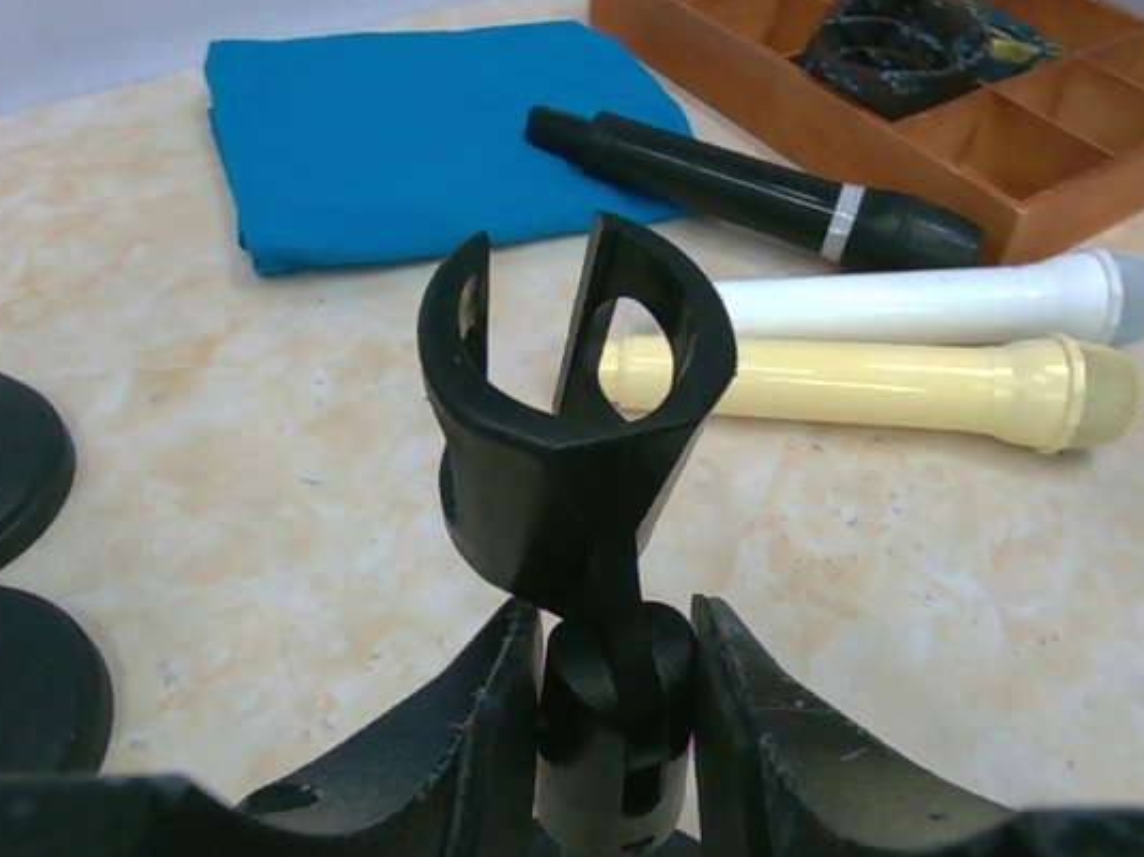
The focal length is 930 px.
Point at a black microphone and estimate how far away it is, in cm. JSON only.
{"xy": [764, 189], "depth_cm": 45.1}
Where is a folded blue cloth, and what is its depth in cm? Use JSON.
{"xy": [400, 129], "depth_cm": 48.4}
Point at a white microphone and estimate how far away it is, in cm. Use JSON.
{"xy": [935, 308], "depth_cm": 41.1}
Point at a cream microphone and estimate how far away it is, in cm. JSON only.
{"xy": [894, 390], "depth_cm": 38.1}
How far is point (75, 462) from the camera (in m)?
0.36
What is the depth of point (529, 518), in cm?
12.1
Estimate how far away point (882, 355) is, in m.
0.38
